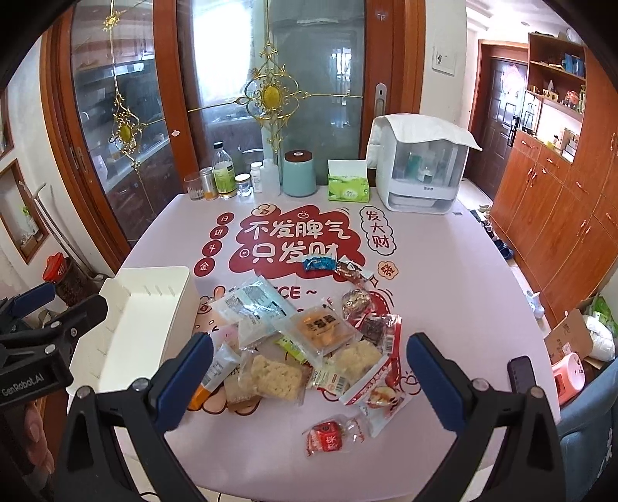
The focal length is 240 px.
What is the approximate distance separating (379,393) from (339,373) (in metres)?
0.087

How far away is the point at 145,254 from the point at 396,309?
26.84 inches

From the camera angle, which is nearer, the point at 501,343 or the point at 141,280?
the point at 501,343

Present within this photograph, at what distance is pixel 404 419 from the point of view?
29.6 cm

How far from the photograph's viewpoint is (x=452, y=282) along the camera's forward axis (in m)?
0.486

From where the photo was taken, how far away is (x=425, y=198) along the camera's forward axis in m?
0.638

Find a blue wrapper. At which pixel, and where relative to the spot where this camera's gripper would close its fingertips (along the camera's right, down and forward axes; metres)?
(318, 263), offset (0.018, -0.041, 0.379)

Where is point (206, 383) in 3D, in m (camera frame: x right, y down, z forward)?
(-0.166, 0.188, 0.318)

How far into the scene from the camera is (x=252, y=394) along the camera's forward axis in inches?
12.65

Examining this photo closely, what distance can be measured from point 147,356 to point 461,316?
0.653 metres

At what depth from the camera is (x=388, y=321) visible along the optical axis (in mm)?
417

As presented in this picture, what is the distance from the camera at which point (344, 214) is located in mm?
674

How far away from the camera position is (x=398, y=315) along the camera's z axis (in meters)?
0.435

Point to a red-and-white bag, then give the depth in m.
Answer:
(374,382), 0.288 m

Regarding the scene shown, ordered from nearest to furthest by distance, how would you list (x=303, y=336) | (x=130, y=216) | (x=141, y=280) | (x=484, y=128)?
(x=303, y=336), (x=141, y=280), (x=130, y=216), (x=484, y=128)

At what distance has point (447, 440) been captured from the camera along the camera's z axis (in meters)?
0.256

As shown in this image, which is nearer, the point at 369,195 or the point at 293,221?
the point at 293,221

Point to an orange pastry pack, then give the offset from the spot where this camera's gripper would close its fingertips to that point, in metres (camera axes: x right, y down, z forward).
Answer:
[322, 326], offset (0.019, 0.060, 0.237)

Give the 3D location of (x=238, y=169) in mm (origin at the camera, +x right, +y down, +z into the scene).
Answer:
(-262, -353, 785)

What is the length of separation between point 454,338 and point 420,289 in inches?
5.30
